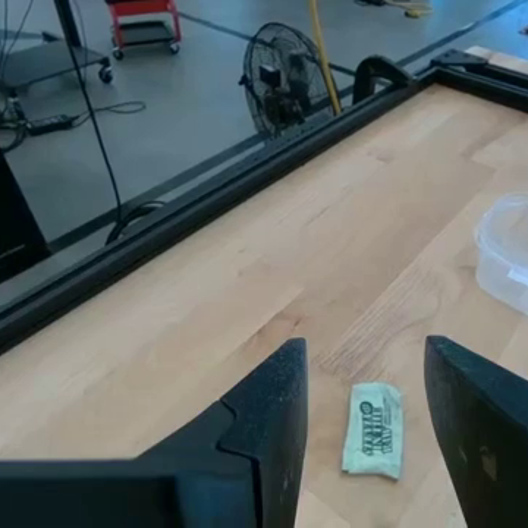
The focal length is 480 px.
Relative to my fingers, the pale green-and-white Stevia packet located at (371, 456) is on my right.
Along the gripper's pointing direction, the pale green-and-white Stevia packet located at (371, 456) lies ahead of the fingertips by 12 centimeters.
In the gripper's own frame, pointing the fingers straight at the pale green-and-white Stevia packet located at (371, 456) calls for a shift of 2 centimeters to the right and 13 centimeters down.
